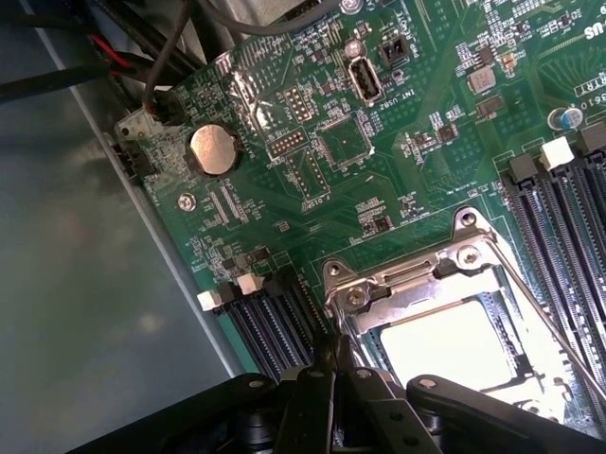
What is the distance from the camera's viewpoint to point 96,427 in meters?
0.110

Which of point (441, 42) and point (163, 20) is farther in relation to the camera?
point (163, 20)

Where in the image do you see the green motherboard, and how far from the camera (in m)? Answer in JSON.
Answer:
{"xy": [312, 189], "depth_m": 0.151}

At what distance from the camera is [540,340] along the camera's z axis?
0.473 feet

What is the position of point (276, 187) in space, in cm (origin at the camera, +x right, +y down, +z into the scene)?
(-1.1, -1.8, 15.4)

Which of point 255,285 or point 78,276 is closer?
point 78,276

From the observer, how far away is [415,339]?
0.150 m

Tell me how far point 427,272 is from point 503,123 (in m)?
0.060

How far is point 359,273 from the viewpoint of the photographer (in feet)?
0.510

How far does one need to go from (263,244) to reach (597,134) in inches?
4.78

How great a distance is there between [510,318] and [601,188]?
56mm

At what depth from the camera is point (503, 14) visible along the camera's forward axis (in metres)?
0.121

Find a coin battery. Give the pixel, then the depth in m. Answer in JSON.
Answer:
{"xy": [214, 149], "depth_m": 0.150}

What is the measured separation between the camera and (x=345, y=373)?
11.3cm

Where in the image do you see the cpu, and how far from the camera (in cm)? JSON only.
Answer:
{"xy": [453, 345], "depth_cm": 14.7}

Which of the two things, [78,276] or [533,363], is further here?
[533,363]

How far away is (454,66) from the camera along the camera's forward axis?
5.04 inches

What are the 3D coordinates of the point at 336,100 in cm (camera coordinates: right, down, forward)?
(1.3, -4.9, 14.0)

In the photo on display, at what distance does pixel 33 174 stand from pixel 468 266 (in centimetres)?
15.7

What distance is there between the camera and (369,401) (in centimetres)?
9.0
